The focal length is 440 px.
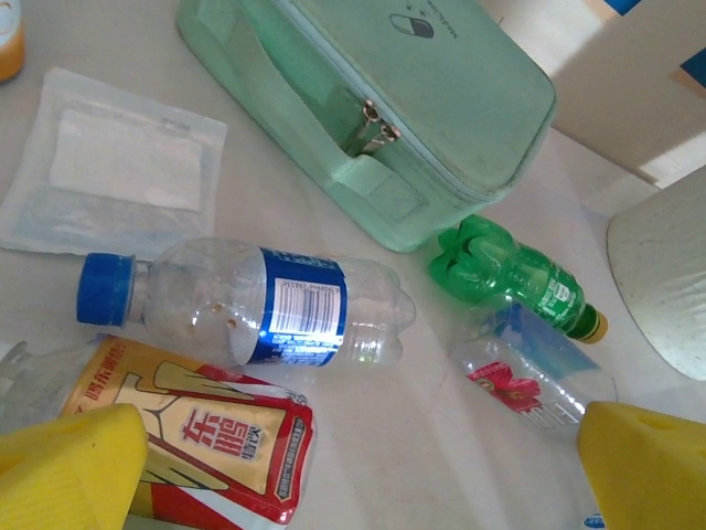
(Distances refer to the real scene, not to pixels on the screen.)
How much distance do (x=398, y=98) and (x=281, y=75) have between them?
0.072 meters

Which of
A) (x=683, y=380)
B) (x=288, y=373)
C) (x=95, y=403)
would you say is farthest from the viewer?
(x=683, y=380)

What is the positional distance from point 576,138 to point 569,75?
12.4 cm

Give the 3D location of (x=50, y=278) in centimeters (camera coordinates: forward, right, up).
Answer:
(20.0, -14.1, -0.7)

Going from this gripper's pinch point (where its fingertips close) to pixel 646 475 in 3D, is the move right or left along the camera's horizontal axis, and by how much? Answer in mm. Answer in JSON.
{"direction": "right", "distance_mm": 48}

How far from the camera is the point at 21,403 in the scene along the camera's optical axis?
0.143m

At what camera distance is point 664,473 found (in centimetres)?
6.9

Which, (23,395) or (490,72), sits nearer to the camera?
(23,395)

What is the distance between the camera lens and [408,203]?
0.915 ft

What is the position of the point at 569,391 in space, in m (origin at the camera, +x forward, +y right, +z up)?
(0.282, 0.141, -0.083)

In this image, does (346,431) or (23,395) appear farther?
(346,431)

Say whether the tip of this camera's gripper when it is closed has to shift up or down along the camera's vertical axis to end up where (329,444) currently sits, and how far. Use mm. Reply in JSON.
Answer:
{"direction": "down", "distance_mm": 64}

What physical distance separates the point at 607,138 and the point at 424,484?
0.606 m

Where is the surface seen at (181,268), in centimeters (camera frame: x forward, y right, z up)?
(18.3, -7.3, -0.2)

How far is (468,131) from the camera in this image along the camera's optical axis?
0.275 m

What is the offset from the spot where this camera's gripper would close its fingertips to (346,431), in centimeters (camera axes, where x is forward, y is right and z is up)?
(15.3, -0.5, -6.0)

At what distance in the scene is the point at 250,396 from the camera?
0.567 feet

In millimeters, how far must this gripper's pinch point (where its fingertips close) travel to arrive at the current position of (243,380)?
100

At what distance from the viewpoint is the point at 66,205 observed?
0.701 ft

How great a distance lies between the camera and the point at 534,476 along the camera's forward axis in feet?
1.004

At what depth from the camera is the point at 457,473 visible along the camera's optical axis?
27.3cm

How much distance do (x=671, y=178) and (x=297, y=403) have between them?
81.1cm

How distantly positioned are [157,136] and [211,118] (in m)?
0.036

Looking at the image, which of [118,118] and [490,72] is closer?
[118,118]

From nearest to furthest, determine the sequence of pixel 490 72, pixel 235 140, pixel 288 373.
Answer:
1. pixel 288 373
2. pixel 235 140
3. pixel 490 72

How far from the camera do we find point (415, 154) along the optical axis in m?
0.251

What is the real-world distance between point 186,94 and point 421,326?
0.732 feet
